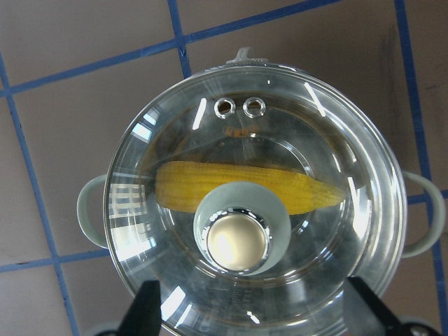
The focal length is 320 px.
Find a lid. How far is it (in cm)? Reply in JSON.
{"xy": [240, 269], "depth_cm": 20.3}
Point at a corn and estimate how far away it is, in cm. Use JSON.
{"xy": [184, 182], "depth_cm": 30.8}
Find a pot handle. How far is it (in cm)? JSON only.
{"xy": [91, 232], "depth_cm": 30.1}
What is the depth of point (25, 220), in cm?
45.1
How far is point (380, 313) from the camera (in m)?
0.114
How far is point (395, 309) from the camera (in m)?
0.389
